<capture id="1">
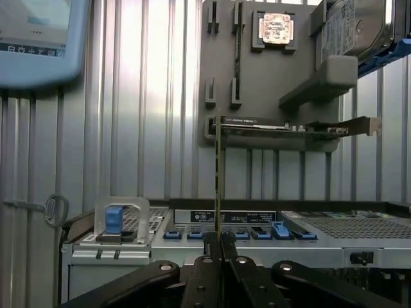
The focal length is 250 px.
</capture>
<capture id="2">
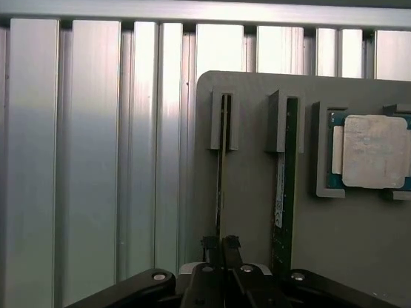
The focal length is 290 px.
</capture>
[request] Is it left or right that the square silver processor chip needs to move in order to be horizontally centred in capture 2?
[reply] left
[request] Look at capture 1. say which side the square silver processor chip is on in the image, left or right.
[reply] right
